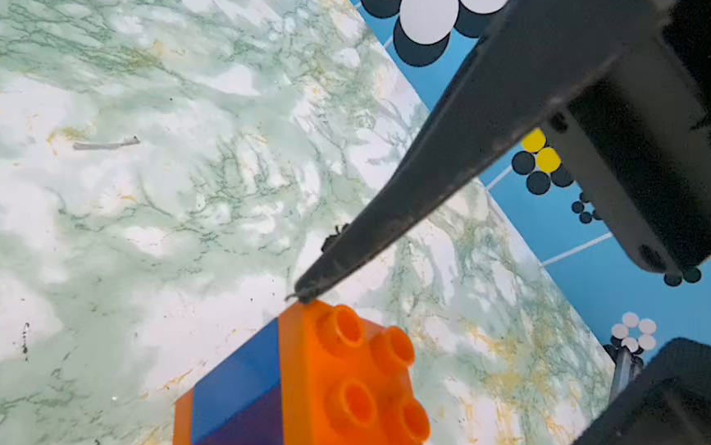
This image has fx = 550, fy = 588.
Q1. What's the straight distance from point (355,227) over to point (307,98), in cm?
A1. ~38.8 cm

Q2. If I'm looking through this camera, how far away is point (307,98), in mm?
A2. 484 mm, roughly.

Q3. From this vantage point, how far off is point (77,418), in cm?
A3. It's 19.9 cm away.

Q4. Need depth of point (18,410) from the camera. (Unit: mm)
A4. The camera is 185 mm from point (18,410).

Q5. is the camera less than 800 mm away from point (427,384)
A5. yes

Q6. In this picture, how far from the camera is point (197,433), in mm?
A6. Looks like 133 mm.

